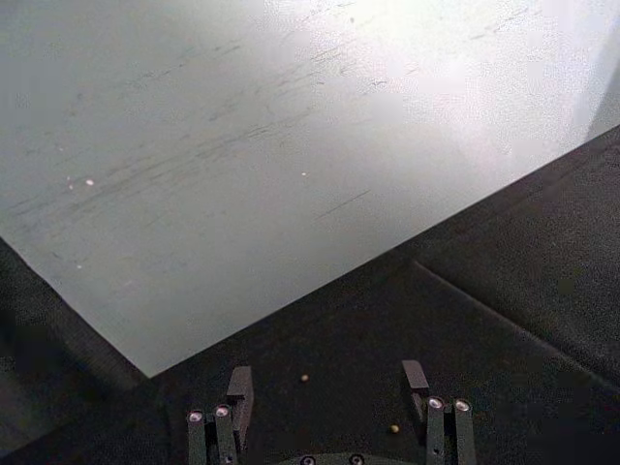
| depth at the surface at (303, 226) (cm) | 72.8 |
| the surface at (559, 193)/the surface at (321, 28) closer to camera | surface at (559, 193) |
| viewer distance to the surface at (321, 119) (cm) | 67.2 |
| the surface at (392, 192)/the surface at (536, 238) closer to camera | surface at (536, 238) |
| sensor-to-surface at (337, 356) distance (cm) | 33.4 |
